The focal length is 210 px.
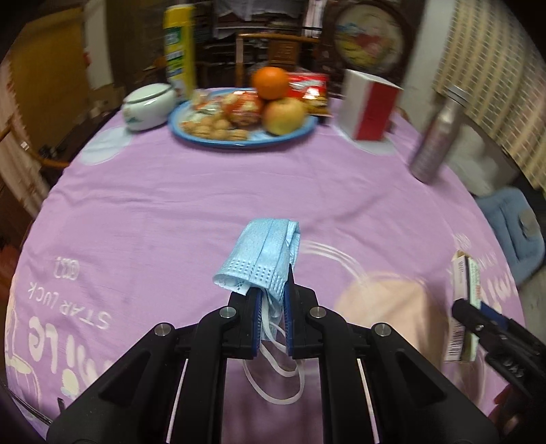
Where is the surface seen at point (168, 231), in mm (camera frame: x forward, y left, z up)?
(229, 126, -15)

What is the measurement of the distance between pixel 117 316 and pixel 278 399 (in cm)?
17.7

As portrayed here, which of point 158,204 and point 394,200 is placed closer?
point 158,204

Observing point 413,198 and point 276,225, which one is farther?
point 413,198

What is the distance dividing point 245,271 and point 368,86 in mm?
396

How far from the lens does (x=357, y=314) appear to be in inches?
7.28

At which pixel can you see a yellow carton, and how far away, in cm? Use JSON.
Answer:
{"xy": [179, 51], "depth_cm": 33.1}

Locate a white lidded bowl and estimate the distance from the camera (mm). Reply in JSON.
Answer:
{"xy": [147, 106], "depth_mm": 341}

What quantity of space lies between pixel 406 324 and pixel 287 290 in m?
0.18

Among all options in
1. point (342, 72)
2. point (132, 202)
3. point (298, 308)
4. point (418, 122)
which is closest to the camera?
point (298, 308)

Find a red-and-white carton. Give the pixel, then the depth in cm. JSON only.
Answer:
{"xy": [370, 104], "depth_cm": 33.7}

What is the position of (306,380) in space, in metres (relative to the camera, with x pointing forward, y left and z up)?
(0.143, -0.029, -0.142)

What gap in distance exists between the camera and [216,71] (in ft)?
9.45

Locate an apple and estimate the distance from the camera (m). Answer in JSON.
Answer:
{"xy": [284, 115], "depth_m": 0.340}

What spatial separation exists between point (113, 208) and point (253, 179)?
217mm

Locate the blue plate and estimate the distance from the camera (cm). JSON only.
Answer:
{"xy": [212, 141], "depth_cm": 31.7}

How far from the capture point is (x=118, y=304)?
0.17 metres

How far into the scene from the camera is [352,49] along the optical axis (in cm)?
34.3

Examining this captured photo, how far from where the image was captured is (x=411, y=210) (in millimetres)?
288

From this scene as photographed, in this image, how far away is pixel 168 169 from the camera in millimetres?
301

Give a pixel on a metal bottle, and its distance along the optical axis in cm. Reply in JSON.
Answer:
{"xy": [434, 140], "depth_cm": 28.2}

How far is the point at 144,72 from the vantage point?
131.6 cm

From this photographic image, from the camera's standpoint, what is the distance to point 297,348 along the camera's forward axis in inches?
2.49
